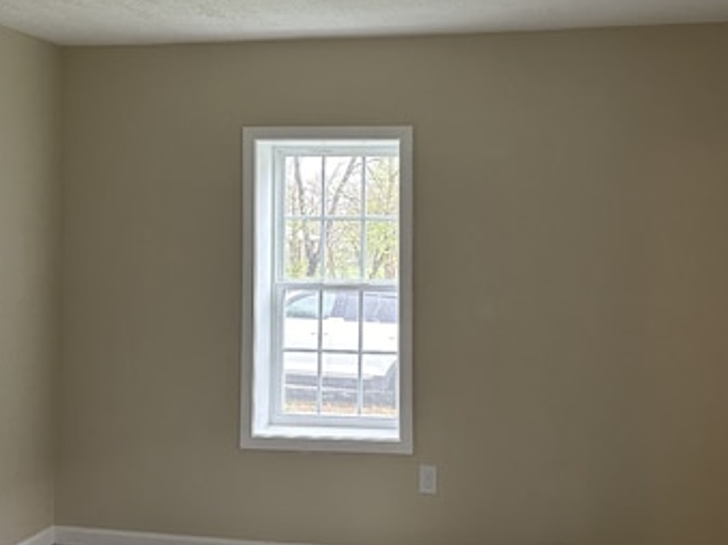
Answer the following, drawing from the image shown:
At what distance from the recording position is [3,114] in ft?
13.8

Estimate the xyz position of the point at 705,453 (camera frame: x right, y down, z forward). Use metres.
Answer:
(1.44, 0.76, 4.03)

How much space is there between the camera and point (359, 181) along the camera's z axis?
445 centimetres

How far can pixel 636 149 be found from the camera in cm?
404

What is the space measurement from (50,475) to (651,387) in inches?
110

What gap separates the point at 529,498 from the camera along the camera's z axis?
4.19 m

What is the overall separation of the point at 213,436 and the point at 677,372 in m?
2.09

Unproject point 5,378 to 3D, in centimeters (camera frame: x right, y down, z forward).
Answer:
(-156, 46, 428)

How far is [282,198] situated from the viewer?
455cm

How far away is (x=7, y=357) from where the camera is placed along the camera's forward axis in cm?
429

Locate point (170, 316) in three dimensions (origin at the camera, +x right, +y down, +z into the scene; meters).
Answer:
(-0.90, 0.20, 4.52)

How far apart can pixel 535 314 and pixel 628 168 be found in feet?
2.42

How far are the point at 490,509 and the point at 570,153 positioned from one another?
159 centimetres

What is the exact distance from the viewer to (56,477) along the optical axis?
4.68 metres

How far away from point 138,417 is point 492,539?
1723 millimetres

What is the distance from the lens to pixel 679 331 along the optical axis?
13.2 feet

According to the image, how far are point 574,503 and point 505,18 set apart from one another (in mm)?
2075

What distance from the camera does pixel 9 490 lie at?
434 centimetres
